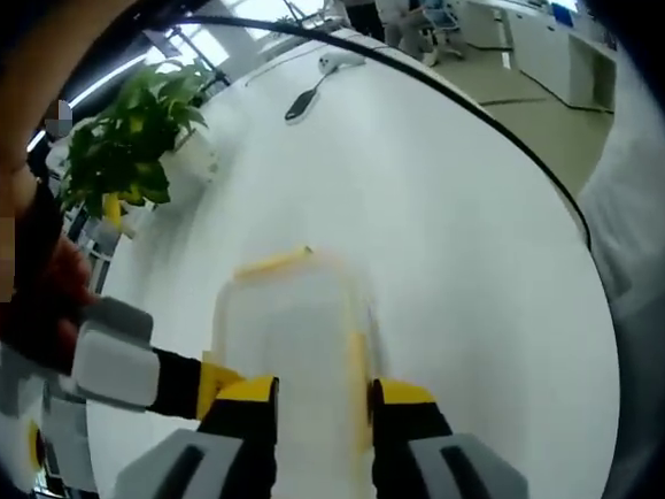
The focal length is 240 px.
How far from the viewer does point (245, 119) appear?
0.585 m

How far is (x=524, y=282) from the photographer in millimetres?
149

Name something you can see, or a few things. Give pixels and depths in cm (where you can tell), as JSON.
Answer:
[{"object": "clear plastic container", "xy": [296, 361]}, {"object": "yellow latch", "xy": [272, 261]}, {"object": "potted green plant", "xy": [129, 137]}, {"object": "round white table", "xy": [445, 213], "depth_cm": 20.9}]

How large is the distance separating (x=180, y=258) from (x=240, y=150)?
0.853 ft

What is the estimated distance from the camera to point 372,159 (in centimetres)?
28.3

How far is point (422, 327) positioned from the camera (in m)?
0.171

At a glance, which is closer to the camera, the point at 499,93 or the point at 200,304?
the point at 200,304

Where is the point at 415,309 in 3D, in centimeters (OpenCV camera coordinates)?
(6.6, 4.7, 18.0)

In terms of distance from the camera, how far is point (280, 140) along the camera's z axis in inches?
15.99

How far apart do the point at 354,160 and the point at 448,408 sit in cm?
28.5

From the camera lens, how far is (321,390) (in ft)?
0.575

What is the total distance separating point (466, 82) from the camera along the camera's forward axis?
1.562 metres

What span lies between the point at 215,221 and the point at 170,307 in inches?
6.29

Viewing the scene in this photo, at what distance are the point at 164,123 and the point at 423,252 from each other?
0.453m

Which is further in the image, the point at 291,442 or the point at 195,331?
the point at 195,331

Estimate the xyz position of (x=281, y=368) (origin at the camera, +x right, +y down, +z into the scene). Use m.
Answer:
(-0.046, 0.107, 0.198)

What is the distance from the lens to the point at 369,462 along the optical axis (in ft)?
0.424

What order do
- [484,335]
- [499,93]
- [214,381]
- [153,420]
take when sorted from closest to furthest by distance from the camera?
[214,381] → [484,335] → [153,420] → [499,93]
